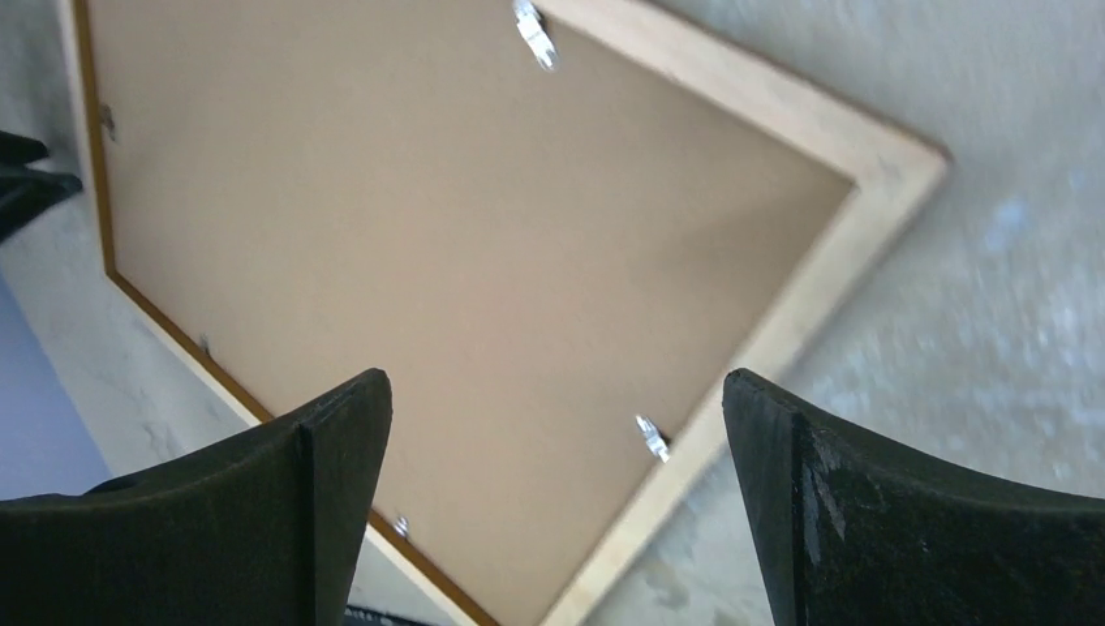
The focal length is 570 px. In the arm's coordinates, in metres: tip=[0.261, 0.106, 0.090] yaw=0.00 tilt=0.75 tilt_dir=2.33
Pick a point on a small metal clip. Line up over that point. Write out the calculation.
Small metal clip: at (654, 440)
Spot straight below the gripper: (674, 296)
Offset right in the picture ~ -0.004 m
Offset up in the picture ~ -0.064 m
Picture right, in the arm's axes = (cos(yaw), sin(yaw)) = (cos(0.00), sin(0.00)) = (1.000, 0.000)
Picture up, in the arm's axes = (-sin(yaw), cos(yaw)) = (0.000, 1.000)
Move = offset right * picture right + offset up * picture up = -0.004 * (1.000, 0.000) + (-0.064) * (0.000, 1.000) = (-0.004, -0.064) m
Target = tip + move = (0.261, 0.106) + (-0.004, -0.064) = (0.257, 0.042) m
Distance to move = sqrt((-0.004)**2 + (-0.064)**2) = 0.064 m
Lined up before moving (within 0.02 m)? 0.064 >= 0.02, so no
